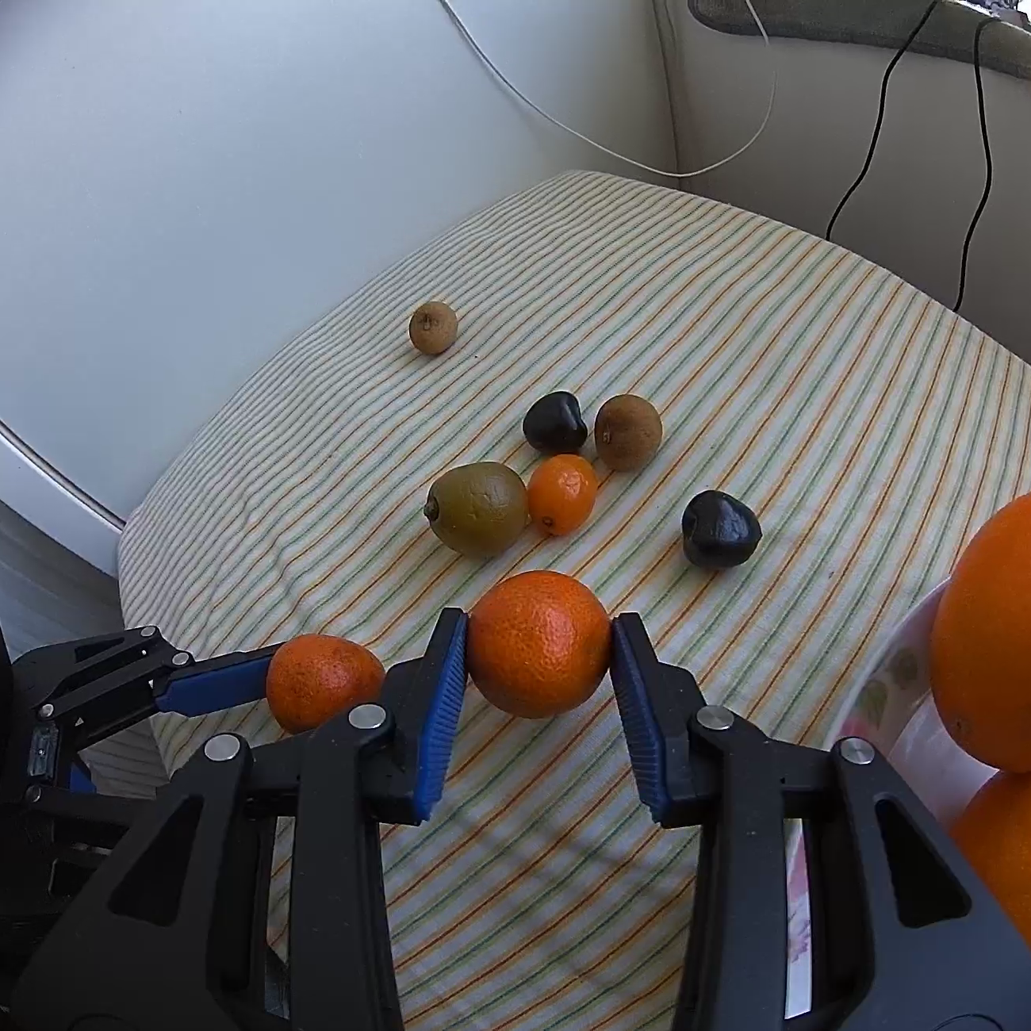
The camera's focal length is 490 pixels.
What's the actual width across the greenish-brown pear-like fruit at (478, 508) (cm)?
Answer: Approximately 3.3 cm.
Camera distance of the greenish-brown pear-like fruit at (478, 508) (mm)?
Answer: Approximately 154 mm.
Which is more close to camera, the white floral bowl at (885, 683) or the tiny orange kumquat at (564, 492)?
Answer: The white floral bowl.
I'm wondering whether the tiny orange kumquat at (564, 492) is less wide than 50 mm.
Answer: Yep.
